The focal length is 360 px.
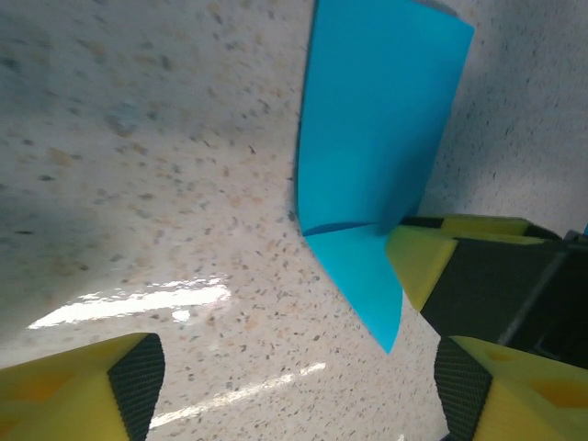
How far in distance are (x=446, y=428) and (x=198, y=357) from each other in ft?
1.22

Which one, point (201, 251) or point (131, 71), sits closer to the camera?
point (131, 71)

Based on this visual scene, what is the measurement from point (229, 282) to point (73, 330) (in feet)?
0.17

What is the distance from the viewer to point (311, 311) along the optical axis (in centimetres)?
17.6

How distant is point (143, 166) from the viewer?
10.5 cm

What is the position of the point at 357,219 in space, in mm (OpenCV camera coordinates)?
(31, 0, 175)

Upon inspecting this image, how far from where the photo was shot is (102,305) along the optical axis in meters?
0.11

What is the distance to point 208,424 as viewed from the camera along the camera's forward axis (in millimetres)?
155

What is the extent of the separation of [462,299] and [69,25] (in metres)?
0.16

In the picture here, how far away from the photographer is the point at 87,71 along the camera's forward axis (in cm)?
8.9

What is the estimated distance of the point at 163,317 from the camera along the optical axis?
0.409 ft

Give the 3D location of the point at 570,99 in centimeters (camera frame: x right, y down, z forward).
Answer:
(24.6, -10.7, 31.5)

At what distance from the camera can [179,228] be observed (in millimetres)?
118

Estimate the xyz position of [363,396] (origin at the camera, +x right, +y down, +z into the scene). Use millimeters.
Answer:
(47, 119, 241)

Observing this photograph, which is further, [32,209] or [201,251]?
[201,251]

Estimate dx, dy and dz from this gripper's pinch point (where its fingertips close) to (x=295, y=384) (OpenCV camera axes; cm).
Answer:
(-0.1, 5.2, 9.4)

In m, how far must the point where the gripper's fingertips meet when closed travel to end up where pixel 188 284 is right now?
0.05

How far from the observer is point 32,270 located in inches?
3.74

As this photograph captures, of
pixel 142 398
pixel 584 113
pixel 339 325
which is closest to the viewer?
pixel 142 398

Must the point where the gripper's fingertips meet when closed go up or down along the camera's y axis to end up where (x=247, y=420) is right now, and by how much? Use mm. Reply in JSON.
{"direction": "down", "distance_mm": 62}

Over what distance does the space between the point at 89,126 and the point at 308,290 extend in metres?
0.11

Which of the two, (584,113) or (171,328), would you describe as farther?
(584,113)

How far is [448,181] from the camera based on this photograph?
22.2 centimetres

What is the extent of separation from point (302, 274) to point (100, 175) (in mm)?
95

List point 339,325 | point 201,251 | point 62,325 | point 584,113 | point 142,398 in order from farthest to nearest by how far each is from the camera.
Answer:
point 584,113
point 339,325
point 201,251
point 62,325
point 142,398

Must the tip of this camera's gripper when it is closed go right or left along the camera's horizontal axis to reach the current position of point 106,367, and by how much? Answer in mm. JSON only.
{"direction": "left", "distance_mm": 39}

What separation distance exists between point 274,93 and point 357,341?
0.503 feet
